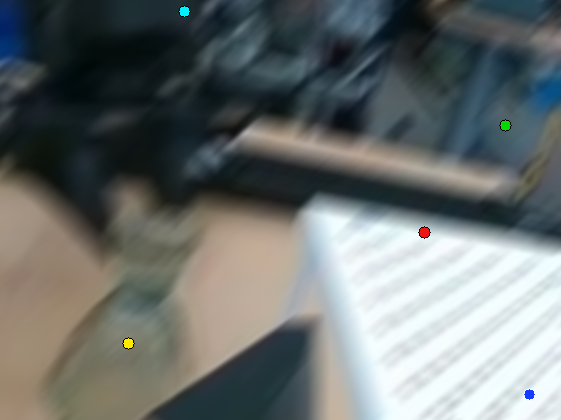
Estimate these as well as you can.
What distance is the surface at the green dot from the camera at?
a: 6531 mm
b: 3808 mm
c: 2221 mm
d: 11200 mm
b
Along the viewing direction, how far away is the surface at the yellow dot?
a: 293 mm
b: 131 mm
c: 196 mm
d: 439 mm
d
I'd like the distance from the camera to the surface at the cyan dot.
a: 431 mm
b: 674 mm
a
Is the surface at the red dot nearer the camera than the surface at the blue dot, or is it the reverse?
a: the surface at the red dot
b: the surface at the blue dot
b
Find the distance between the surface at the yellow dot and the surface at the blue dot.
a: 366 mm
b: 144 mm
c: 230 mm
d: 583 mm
c
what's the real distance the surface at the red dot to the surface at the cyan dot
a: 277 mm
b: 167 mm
b
